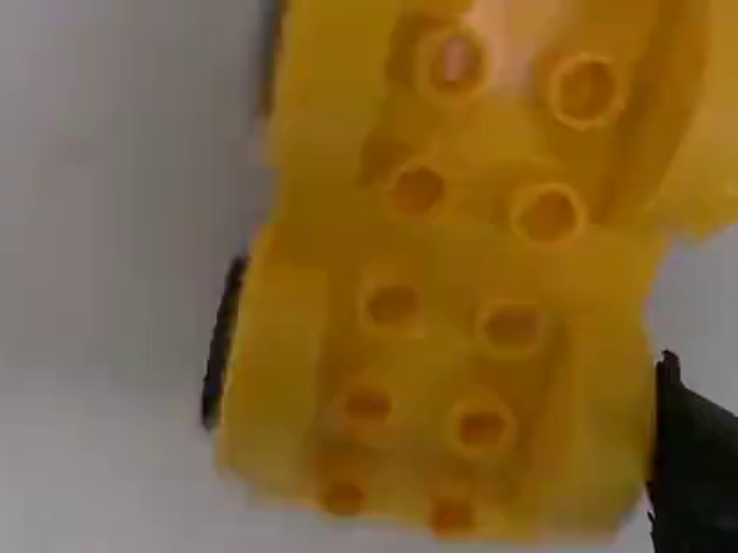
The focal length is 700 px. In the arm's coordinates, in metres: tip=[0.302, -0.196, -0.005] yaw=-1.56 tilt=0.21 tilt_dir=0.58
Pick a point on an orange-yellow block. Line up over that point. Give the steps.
Orange-yellow block: pixel (541, 63)
Where the gripper would land: (300, 426)
Offset right in the picture ≈ 0.027 m
Offset up in the picture ≈ 0.050 m
Picture right, in the arm's axes = (cos(yaw), sin(yaw)) = (cos(-1.56), sin(-1.56)) = (0.011, -1.000)
Picture up, in the arm's axes = (-sin(yaw), cos(yaw)) = (1.000, 0.011)
Move = offset right × picture right + offset up × picture up = 0.027 × (0.011, -1.000) + 0.050 × (1.000, 0.011) = (0.050, -0.026) m
Goal = tip + move = (0.302, -0.196) + (0.050, -0.026) = (0.352, -0.222) m
Distance to move = √(0.050² + (-0.026)²) = 0.056 m
Lined up before the move (within 0.02 m)? 0.056 ≥ 0.02, so no
